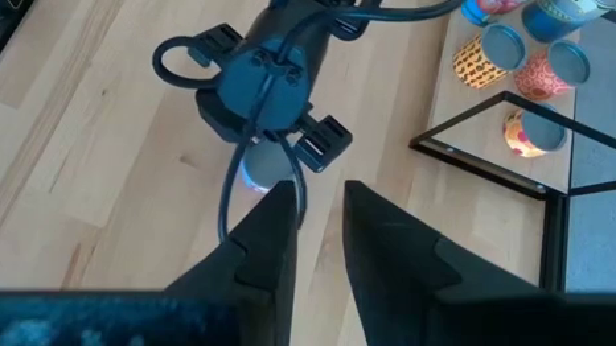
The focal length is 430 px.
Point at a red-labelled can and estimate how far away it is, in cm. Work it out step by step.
Location: (554, 71)
Endpoints: (540, 51), (563, 93)
Apparent size = √((563 − 540)² + (93 − 51)²) = 48 px
Actual size ≈ 5.9 cm
Distance = focal length × actual size / apparent size = 430 × 5.9 / 48 = 52.9 cm
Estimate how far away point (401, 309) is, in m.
0.065
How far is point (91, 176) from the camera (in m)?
0.471
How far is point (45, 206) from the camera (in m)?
0.453
